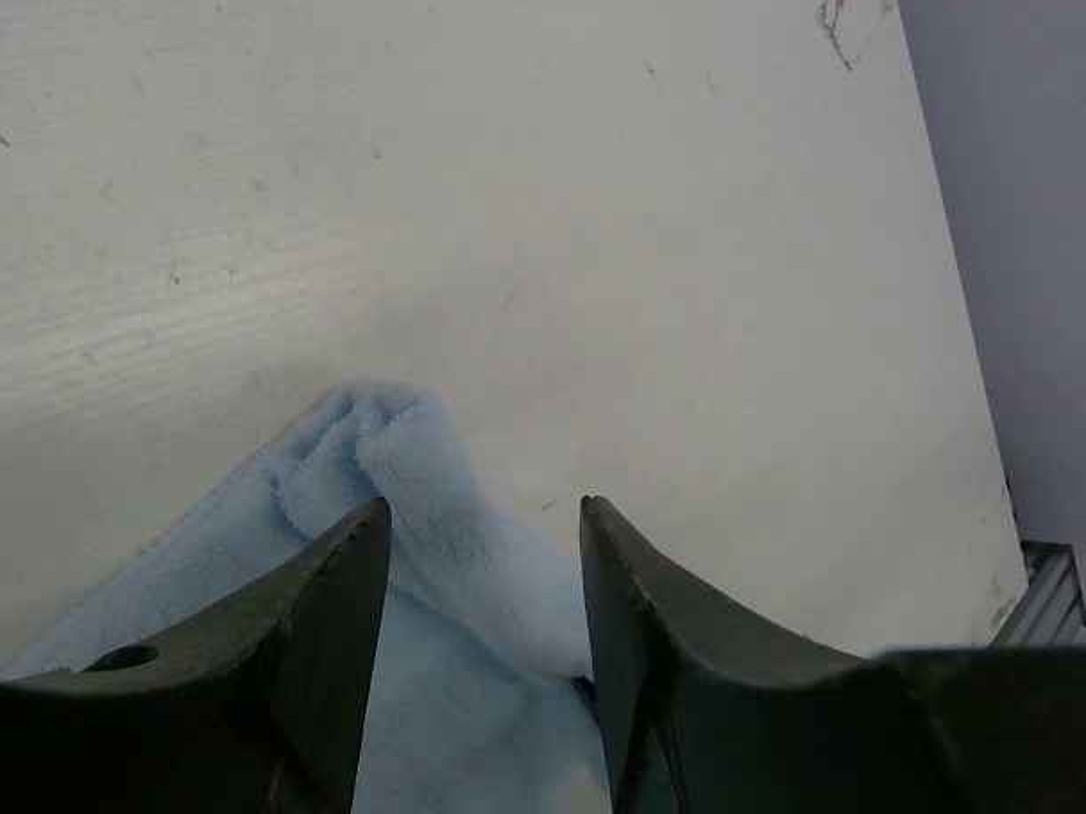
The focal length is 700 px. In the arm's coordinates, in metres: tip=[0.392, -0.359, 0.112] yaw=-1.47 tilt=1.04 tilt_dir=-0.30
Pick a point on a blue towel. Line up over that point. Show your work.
Blue towel: pixel (480, 725)
Spot straight below the gripper: (346, 486)
Error right in the picture ≈ 0.053 m
Error up in the picture ≈ -0.086 m
Picture right, in the arm's axes = (cos(yaw), sin(yaw)) = (cos(-1.47), sin(-1.47)) = (0.101, -0.995)
Picture up, in the arm's axes = (-sin(yaw), cos(yaw)) = (0.995, 0.101)
Move = error right × picture right + error up × picture up = 0.053 × (0.101, -0.995) + (-0.086) × (0.995, 0.101) = (-0.080, -0.061) m
New position = tip + move = (0.392, -0.359) + (-0.080, -0.061) = (0.312, -0.420) m
Distance to move = √((-0.080)² + (-0.061)²) = 0.101 m
Lined up already (within 0.02 m)? 0.101 ≥ 0.02, so no
